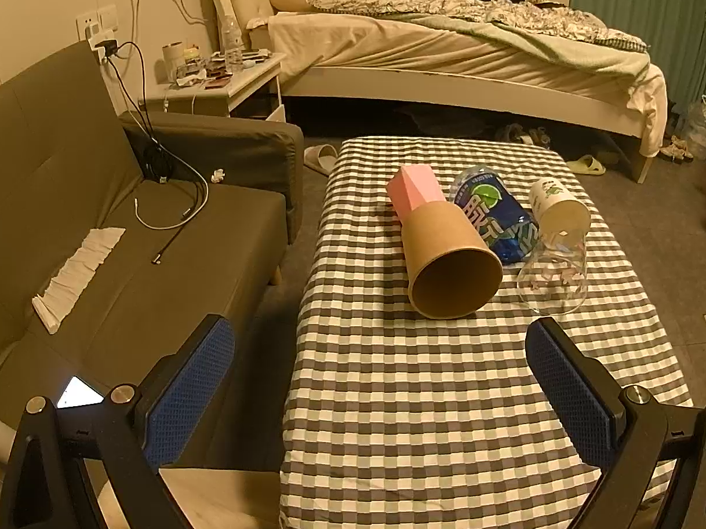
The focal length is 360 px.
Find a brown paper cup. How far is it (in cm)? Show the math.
Pixel: (454, 274)
Opposite edges: (446, 201), (459, 316)
Size in the image = √((459 − 446)² + (316 − 201)²) = 116 px
Real size ≈ 11.4 cm
Depth = focal length × real size ÷ size in the image = 360 × 11.4 ÷ 116 = 35.4 cm
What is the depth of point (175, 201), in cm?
78.7
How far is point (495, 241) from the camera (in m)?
0.35
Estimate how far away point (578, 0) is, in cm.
221.0
